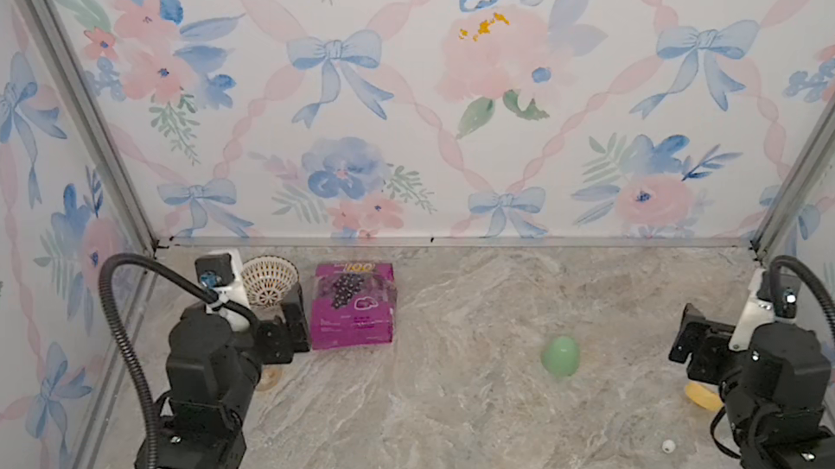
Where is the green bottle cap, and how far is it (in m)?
(561, 355), 1.044 m
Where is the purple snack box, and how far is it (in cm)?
(353, 303), 105.7 cm
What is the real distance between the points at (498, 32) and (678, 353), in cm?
54.0
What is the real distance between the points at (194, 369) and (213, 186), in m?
0.690
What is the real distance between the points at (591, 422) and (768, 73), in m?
0.612
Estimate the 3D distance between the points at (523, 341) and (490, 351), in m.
0.063
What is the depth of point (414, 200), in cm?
120.8
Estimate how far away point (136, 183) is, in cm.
117.1
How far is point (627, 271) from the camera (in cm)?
119.9
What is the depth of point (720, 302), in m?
1.153
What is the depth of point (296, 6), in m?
0.935
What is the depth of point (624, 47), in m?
0.981
